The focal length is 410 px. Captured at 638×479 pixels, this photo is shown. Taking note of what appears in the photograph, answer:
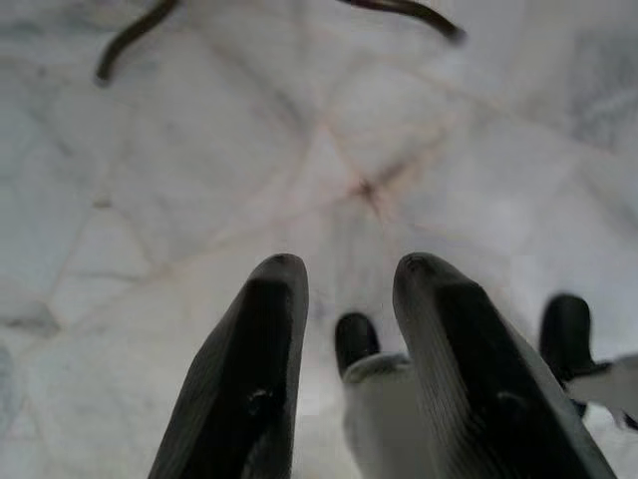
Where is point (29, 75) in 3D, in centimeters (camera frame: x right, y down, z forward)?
(-63.3, -35.6, 87.0)

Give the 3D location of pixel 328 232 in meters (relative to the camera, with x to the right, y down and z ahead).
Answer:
(0.011, -0.013, 0.689)

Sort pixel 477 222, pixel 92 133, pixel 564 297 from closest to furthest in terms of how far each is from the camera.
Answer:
pixel 564 297 < pixel 477 222 < pixel 92 133

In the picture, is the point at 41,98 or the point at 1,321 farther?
the point at 41,98

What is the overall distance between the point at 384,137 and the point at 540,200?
0.921 ft

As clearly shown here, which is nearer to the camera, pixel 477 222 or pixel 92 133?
pixel 477 222

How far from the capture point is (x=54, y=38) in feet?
2.868

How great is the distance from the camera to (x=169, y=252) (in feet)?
2.333

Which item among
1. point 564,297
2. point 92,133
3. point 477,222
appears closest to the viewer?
point 564,297

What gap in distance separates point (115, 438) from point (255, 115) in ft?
2.051

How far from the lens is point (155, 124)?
81.3 centimetres

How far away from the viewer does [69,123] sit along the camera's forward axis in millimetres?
846

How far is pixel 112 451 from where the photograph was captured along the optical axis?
27.62 inches

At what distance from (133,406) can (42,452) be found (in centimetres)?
18.5

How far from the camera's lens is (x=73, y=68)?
86.5 centimetres

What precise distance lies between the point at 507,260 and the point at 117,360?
69.2 cm

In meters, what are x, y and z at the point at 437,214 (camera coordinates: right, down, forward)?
(0.194, -0.043, 0.679)

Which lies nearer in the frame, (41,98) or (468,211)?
(468,211)

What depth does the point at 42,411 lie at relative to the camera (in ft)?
2.346

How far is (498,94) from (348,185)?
0.991 feet

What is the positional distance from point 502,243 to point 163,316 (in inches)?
23.21

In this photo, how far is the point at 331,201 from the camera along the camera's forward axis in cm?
69.2

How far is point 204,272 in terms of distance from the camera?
699 millimetres
